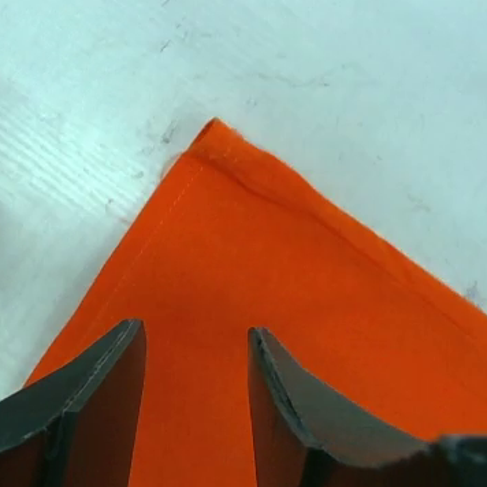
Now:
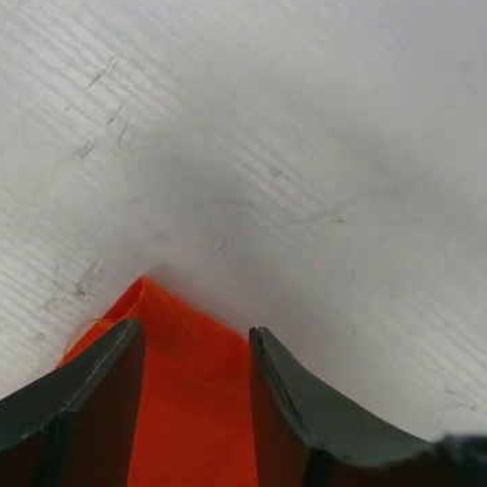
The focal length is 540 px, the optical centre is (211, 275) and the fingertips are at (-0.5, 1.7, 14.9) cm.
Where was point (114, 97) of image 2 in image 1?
[180, 10]
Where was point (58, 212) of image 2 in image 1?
[148, 87]
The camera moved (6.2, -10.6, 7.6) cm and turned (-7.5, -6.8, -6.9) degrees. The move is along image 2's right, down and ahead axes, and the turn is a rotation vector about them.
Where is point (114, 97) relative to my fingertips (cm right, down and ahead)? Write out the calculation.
Match in image 1: (180, 10)
Lens distortion: small
Without the rotation = (180, 10) rotated by (7.5, 6.8, 6.9) degrees = (283, -83)
Parallax in y = -83 - 97 = -180 px
Pixels from centre = -83 - 275 = -358 px
Depth = (focal length · move down - pixels from centre · move ahead) / parallax = (540 · (-10.6) - (-358) · 7.6) / (-180) = (-5724 - (-2720.8)) / (-180) = -3003.2 / (-180) = 16.7 cm
Right of the camera = (x - centre x) · depth / focal length = (114 - 211) · 16.7 / 540 = -3.0 cm
Down from the camera = (y - centre y) · depth / focal length = (97 - 275) · 16.7 / 540 = -5.5 cm
Offset = (right, down, depth) - fingertips = (-3.0, -5.5, 16.7) - (-0.5, 1.7, 14.9) = (-2.5, -7.2, 1.8) cm
Between the fingers? no
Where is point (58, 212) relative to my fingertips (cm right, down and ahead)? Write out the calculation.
Match in image 1: (148, 87)
Lens distortion: small
Without the rotation = (148, 87) rotated by (7.5, 6.8, 6.9) degrees = (239, 2)
Parallax in y = 2 - 212 = -210 px
Pixels from centre = 2 - 275 = -273 px
Depth = (focal length · move down - pixels from centre · move ahead) / parallax = (540 · (-10.6) - (-273) · 7.6) / (-210) = (-5724 - (-2074.8)) / (-210) = -3649.2 / (-210) = 17.4 cm
Right of the camera = (x - centre x) · depth / focal length = (58 - 211) · 17.4 / 540 = -4.9 cm
Down from the camera = (y - centre y) · depth / focal length = (212 - 275) · 17.4 / 540 = -2.0 cm
Offset = (right, down, depth) - fingertips = (-4.9, -2.0, 17.4) - (-0.5, 1.7, 14.9) = (-4.4, -3.7, 2.5) cm
Between the fingers? no
